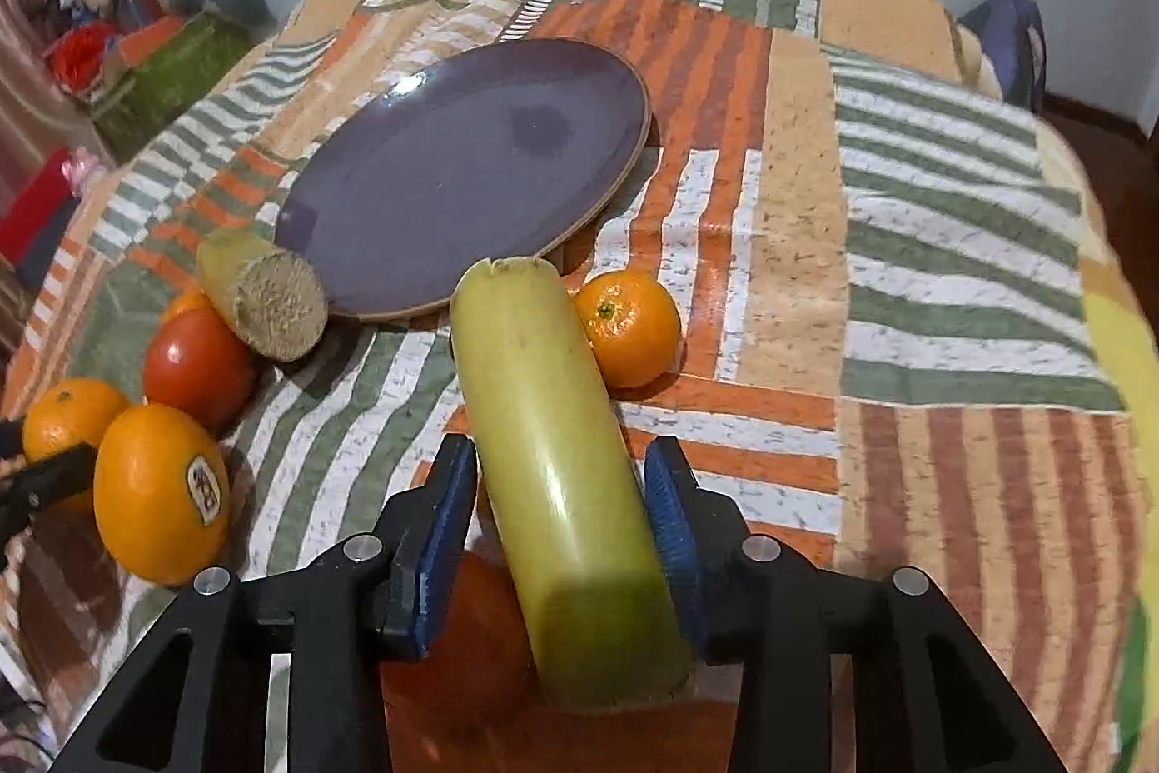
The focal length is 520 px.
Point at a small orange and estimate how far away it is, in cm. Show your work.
Pixel: (629, 314)
Edge pixels: (611, 272), (654, 378)
Size in the image = sqrt((654 - 611)^2 + (378 - 272)^2) = 114 px
Actual size: about 3.2 cm
Depth = focal length * actual size / size in the image = 520 * 3.2 / 114 = 14.6 cm
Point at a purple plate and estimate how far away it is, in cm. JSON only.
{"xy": [494, 152], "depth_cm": 23.2}
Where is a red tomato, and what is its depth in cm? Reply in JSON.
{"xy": [198, 366], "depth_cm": 16.0}
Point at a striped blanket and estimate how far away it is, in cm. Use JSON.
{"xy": [920, 363], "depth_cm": 13.6}
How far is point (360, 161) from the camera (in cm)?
25.8
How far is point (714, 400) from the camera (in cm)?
14.6
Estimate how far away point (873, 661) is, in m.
0.054
